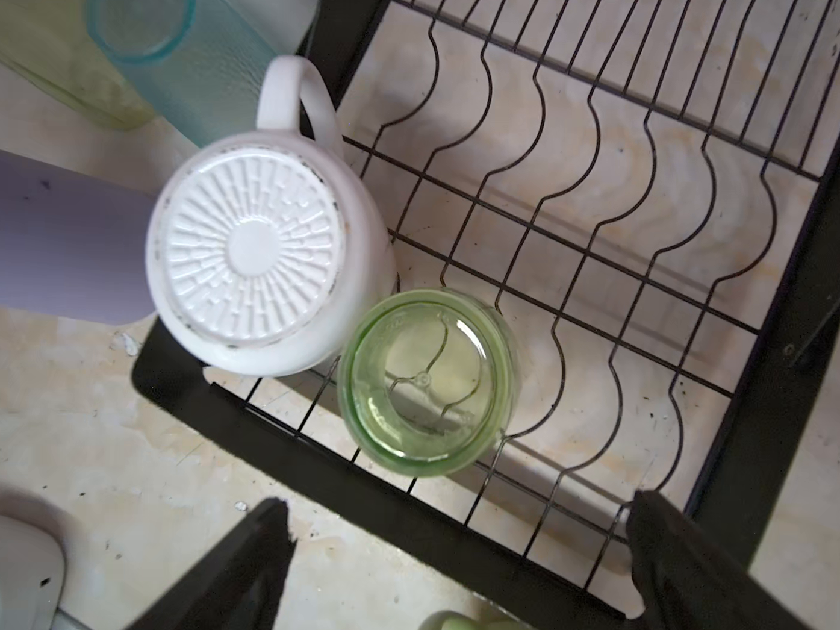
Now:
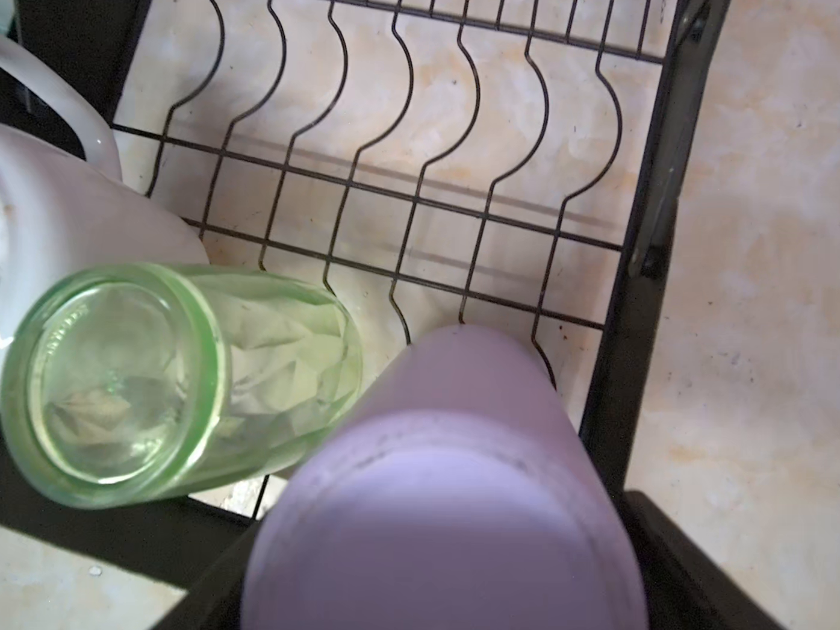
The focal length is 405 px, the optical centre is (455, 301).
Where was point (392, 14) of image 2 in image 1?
[590, 86]
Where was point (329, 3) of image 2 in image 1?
[535, 64]
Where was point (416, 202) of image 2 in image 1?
[587, 255]
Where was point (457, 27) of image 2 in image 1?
[646, 110]
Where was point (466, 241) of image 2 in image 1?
[625, 297]
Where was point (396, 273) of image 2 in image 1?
[560, 311]
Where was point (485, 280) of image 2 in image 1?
[635, 334]
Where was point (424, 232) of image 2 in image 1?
[588, 281]
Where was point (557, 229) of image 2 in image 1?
[705, 304]
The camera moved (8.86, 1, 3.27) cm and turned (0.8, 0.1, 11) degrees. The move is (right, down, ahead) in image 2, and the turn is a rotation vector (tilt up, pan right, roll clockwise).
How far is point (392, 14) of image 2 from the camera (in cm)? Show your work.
In image 1: (590, 86)
Lens distortion: small, but non-square pixels can throw off triangulation
Depth ≈ 20.9 cm
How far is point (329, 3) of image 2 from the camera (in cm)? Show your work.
In image 1: (535, 64)
Lens distortion: small, but non-square pixels can throw off triangulation
Depth ≈ 21.4 cm
